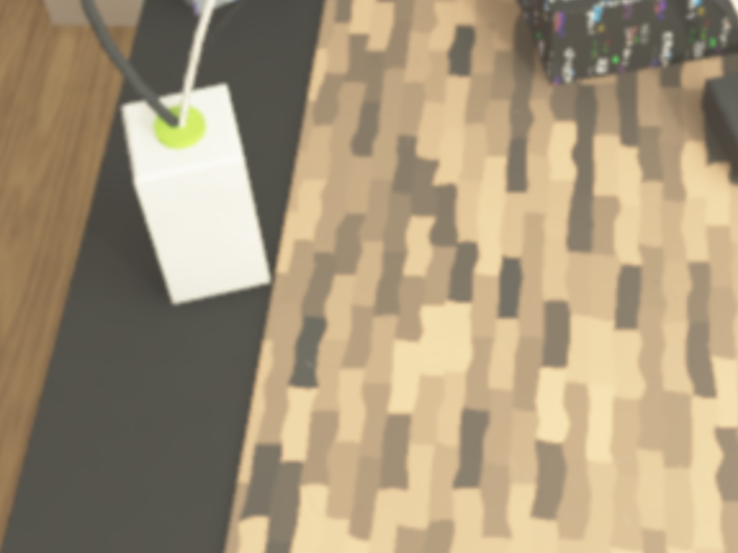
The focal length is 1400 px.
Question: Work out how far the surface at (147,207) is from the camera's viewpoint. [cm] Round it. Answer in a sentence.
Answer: The estimated depth of the surface at (147,207) from the camera is 75 centimetres.

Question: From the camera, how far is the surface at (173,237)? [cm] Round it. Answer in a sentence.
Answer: The surface at (173,237) is at a depth of 78 centimetres.

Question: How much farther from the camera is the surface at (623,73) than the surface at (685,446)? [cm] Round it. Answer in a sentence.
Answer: From the camera, the surface at (623,73) is more distant than the surface at (685,446) by 16 centimetres.

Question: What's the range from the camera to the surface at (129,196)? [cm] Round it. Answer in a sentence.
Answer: The surface at (129,196) is at a depth of 88 centimetres.

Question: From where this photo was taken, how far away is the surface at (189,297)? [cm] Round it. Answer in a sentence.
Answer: From the look of it, the surface at (189,297) is 83 centimetres from the camera.

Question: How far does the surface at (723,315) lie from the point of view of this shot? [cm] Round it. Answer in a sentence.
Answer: Measured from the camera, the surface at (723,315) is 80 centimetres away.

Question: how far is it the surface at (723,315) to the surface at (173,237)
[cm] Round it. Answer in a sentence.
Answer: Measured in 3D, the distance from the surface at (723,315) to the surface at (173,237) is 32 centimetres.

